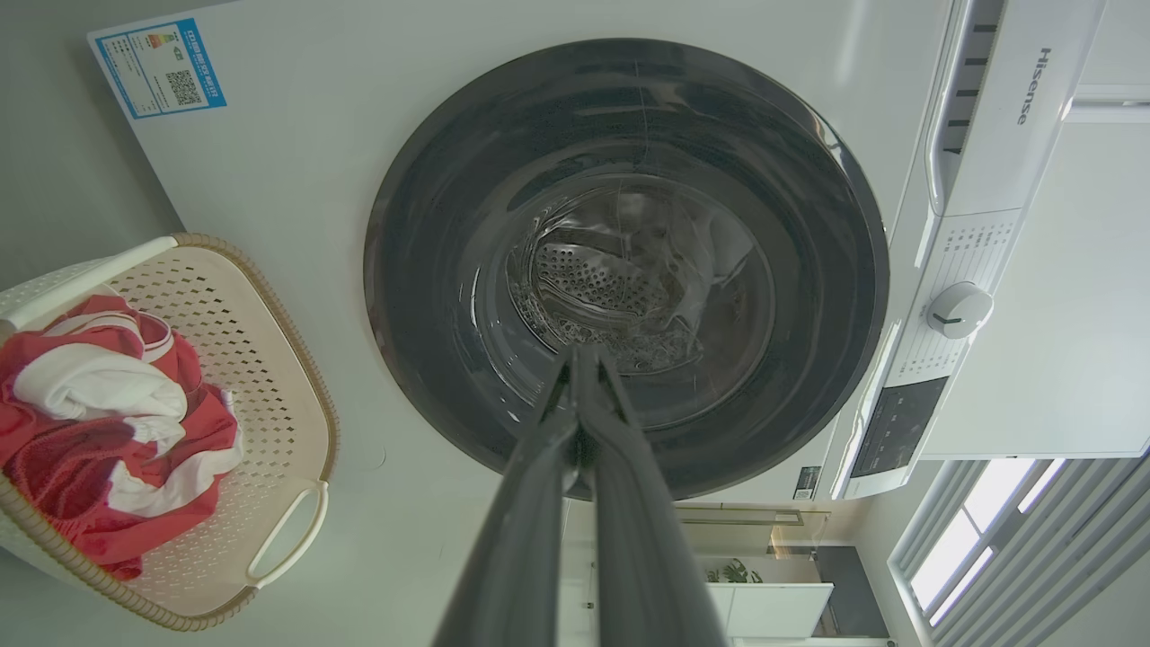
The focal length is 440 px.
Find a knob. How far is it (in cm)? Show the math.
Location: (959, 308)
Edges: (942, 334), (975, 285)
Apparent size = √((975 − 942)² + (334 − 285)²) = 59 px
Physical size ≈ 5.2 cm
Depth = focal length × physical size ÷ apparent size = 440 × 5.2 ÷ 59 = 38.8 cm
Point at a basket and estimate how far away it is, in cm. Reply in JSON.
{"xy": [270, 358], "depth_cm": 43.1}
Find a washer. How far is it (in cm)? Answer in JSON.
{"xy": [296, 180], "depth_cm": 38.2}
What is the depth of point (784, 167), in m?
0.33
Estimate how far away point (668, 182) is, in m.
0.37
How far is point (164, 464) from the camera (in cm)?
39.6
